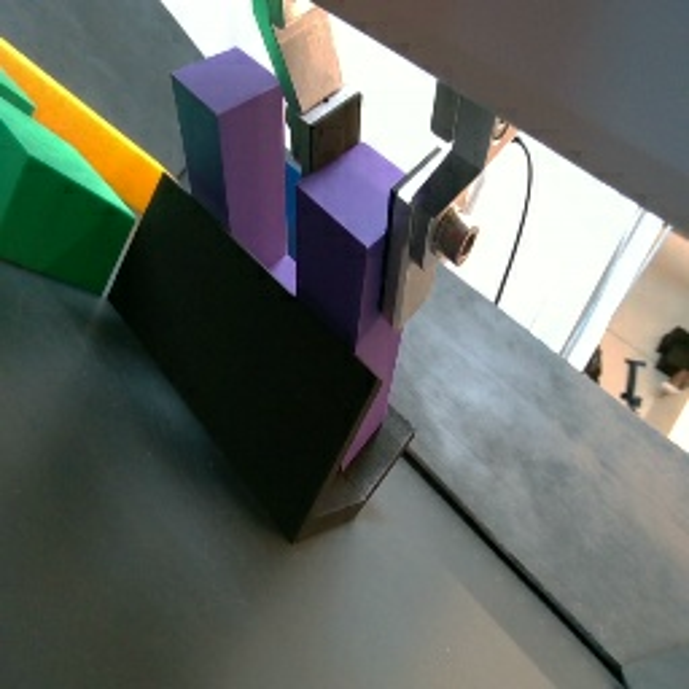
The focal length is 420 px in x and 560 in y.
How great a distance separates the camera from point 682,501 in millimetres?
358

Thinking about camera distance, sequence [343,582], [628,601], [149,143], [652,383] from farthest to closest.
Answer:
[652,383], [149,143], [628,601], [343,582]

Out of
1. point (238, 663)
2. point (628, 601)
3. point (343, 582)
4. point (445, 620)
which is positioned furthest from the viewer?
point (628, 601)

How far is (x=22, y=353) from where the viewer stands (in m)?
0.114

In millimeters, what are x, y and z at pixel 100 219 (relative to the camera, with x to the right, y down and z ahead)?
(-94, -38, 167)

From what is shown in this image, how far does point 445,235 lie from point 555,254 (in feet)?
1.622

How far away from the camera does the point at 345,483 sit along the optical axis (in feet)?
0.607

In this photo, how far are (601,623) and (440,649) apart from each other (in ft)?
0.726

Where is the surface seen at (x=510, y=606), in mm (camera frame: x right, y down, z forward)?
(100, 112, 241)

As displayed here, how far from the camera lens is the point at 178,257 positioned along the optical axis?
169mm

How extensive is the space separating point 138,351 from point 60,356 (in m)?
0.040

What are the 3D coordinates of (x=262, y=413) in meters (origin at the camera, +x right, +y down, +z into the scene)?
(-0.025, 0.017, 0.145)

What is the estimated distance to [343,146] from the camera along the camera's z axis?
134mm

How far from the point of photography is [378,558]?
0.559 feet

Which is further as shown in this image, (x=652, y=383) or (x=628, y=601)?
(x=652, y=383)

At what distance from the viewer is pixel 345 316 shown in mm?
133

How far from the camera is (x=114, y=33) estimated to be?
1.487 feet

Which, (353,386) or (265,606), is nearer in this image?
(265,606)

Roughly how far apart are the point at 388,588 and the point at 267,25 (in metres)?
0.144

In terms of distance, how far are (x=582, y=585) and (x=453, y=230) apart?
29.5 cm

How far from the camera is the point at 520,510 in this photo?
1.102 feet

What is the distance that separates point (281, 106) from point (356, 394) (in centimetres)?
8.9

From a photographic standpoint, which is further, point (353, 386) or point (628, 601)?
point (628, 601)
